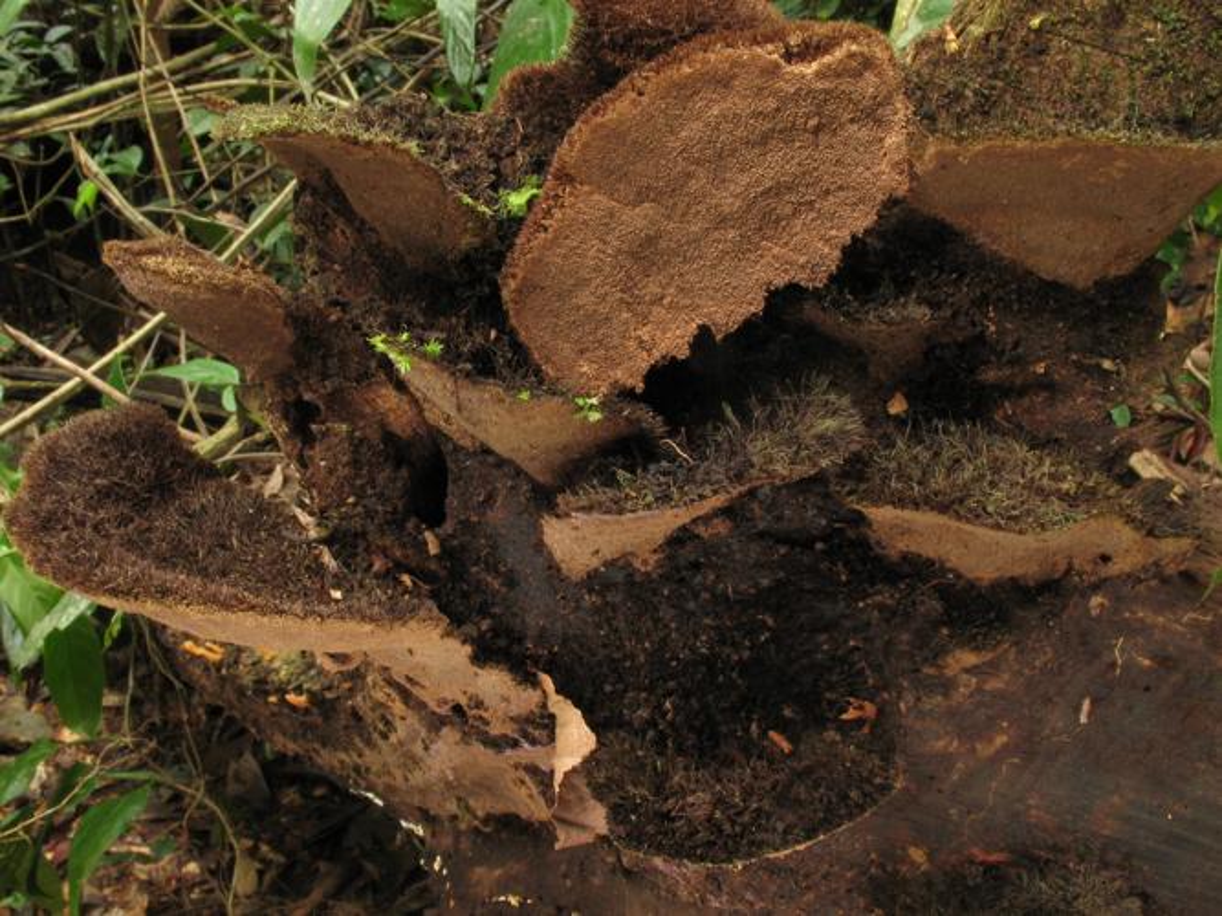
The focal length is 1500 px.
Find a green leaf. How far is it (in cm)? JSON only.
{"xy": [76, 675], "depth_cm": 50.1}
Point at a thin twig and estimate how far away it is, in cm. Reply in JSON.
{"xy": [112, 191], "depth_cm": 61.8}
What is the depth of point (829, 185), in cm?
32.5
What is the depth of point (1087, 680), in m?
0.377
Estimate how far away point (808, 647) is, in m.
0.386
